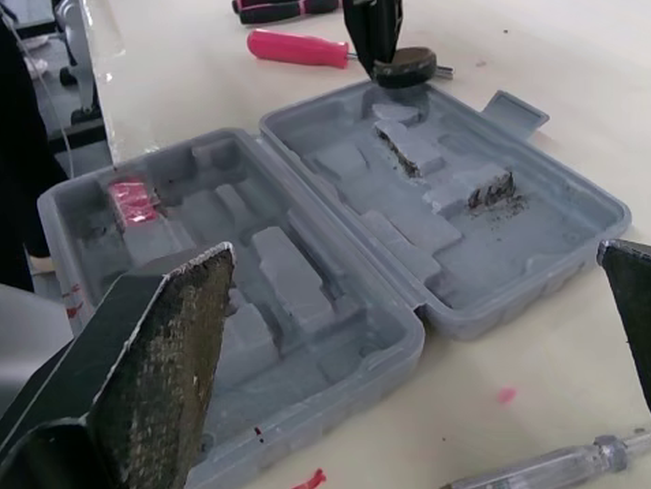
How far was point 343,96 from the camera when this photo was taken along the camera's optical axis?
0.352 m

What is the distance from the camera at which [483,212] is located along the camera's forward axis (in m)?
0.290

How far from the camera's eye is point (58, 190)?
296 millimetres

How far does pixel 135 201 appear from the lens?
29.2 cm

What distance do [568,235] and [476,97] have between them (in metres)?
0.158

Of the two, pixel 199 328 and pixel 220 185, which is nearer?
pixel 199 328

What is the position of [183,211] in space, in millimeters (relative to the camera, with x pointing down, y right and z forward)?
(-19, -79, 307)

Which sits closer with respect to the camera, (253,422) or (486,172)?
(253,422)

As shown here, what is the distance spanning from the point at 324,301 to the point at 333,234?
1.54 inches

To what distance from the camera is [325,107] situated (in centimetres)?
34.7

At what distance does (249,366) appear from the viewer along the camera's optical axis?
22.6 centimetres

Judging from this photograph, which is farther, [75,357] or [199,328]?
[199,328]

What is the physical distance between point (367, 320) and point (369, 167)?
117 millimetres

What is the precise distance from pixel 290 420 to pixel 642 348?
0.458 feet

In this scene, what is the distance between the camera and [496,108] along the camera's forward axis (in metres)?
0.336

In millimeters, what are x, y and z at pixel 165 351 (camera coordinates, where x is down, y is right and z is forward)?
(14, -21, 72)

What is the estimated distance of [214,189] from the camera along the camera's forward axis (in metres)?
0.322
